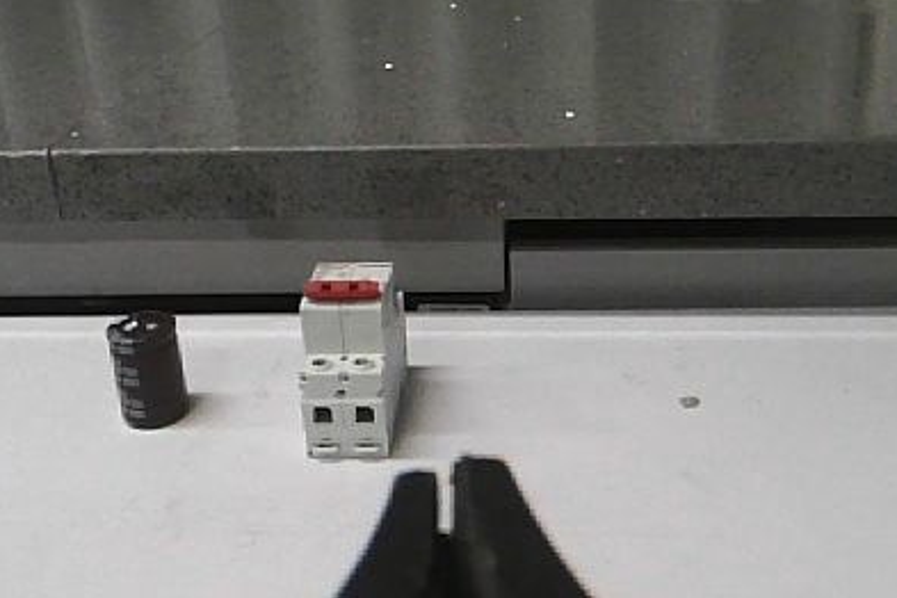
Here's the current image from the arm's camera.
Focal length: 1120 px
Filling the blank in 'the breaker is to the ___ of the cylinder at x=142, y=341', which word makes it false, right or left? left
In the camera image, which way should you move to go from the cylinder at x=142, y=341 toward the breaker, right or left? right
